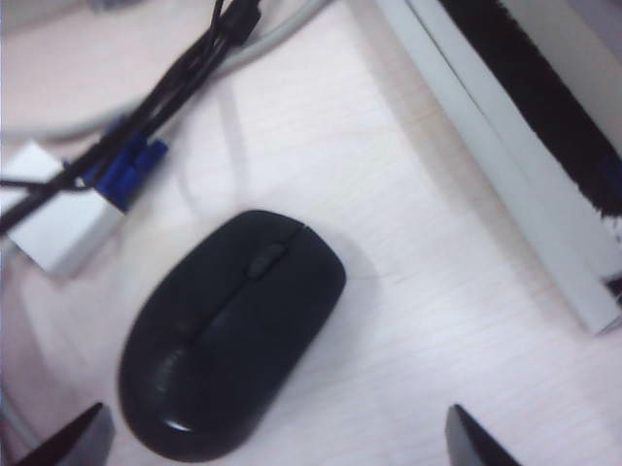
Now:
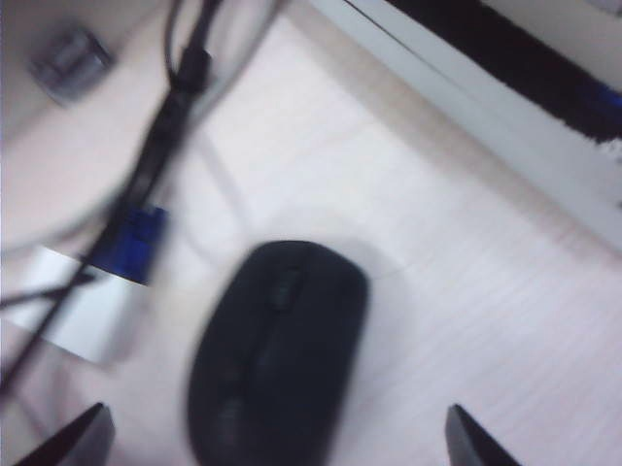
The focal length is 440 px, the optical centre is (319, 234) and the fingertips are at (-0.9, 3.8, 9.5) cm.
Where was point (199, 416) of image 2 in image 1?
[138, 356]
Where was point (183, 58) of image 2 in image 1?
[233, 6]
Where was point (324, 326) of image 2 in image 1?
[290, 307]
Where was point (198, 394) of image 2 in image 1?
[144, 335]
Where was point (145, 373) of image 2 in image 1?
[94, 297]
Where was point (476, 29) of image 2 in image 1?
[525, 74]
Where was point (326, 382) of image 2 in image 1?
[275, 361]
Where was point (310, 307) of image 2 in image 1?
[282, 285]
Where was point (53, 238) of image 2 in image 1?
[46, 137]
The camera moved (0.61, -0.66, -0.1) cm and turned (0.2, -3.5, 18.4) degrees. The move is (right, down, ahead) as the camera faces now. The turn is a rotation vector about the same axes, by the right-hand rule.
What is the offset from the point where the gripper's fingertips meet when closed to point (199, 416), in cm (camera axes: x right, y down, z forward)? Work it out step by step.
Same point in image 1: (138, 356)
Lens distortion: small
With the camera's turn undone = (138, 356) rotated by (-0.2, 3.5, -18.4) degrees = (215, 401)
Disparity in x = 215 − 199 = 16 px
Pixels from centre = 215 − 319 = -104 px
Depth = (focal length × move right − pixels from centre × move ahead) / disparity = (440 × 0.61 − (-104) × (-0.1)) / 16 = (268.4 − 10.4) / 16 = 258 / 16 = 16.1 cm
Right of the camera = (x − centre x) × depth / focal length = (199 − 319) × 16.1 / 440 = -4.4 cm
Down from the camera = (y − centre y) × depth / focal length = (416 − 234) × 16.1 / 440 = 6.7 cm
Offset = (right, down, depth) − fingertips = (-4.4, 6.7, 16.1) − (-0.9, 3.8, 9.5) = (-3.5, 2.9, 6.6) cm
Between the fingers? no
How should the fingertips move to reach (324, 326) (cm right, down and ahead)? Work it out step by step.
Same point in image 1: (290, 307)
Lens distortion: small
With the camera's turn undone = (290, 307) rotated by (-0.2, 3.5, -18.4) degrees = (341, 310)
Disparity in x = 341 − 324 = 17 px
Pixels from centre = 341 − 319 = 22 px
Depth = (focal length × move right − pixels from centre × move ahead) / disparity = (440 × 0.61 − 22 × (-0.1)) / 17 = (268.4 − (-2.2)) / 17 = 270.6 / 17 = 15.9 cm
Right of the camera = (x − centre x) × depth / focal length = (324 − 319) × 15.9 / 440 = 0.2 cm
Down from the camera = (y − centre y) × depth / focal length = (326 − 234) × 15.9 / 440 = 3.3 cm
Offset = (right, down, depth) − fingertips = (0.2, 3.3, 15.9) − (-0.9, 3.8, 9.5) = (1.1, -0.5, 6.4) cm
Between the fingers? no
